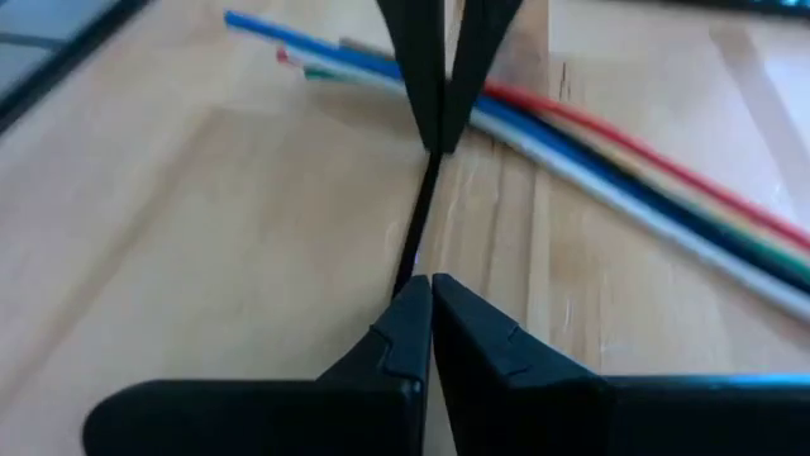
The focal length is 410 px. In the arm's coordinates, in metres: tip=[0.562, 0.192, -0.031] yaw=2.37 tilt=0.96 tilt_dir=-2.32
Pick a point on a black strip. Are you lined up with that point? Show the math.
Black strip: pixel (434, 165)
Going straight down, the gripper lands at: (440, 317)
Gap right in the picture ≈ 0.001 m
Gap up in the picture ≈ 0.059 m
Picture right, in the arm's axes = (cos(yaw), sin(yaw)) = (cos(2.37), sin(2.37)) = (-0.717, 0.697)
Picture up, in the arm's axes = (-sin(yaw), cos(yaw)) = (-0.697, -0.717)
Move = gap right × picture right + gap up × picture up = 0.001 × (-0.717, 0.697) + 0.059 × (-0.697, -0.717) = (-0.042, -0.042) m
Target = tip + move = (0.562, 0.192) + (-0.042, -0.042) = (0.520, 0.150) m
Distance to move = √((-0.042)² + (-0.042)²) = 0.059 m
Lined up (within 0.02 m)? 0.059 ≥ 0.02, so no
